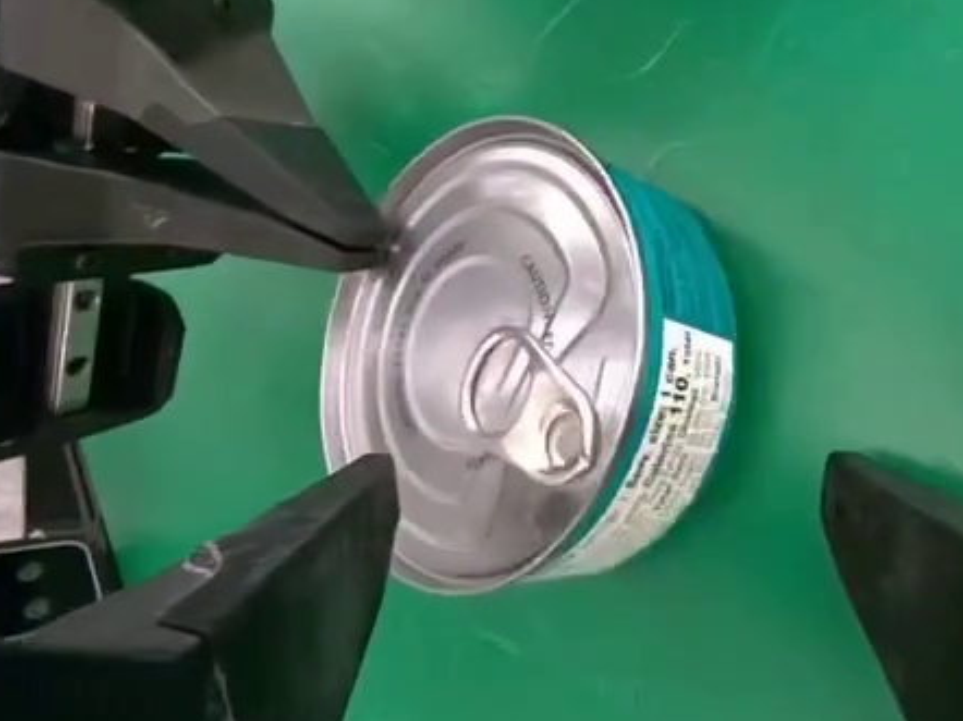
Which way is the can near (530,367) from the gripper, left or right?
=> Left
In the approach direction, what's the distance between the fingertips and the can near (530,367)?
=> 0.017 metres
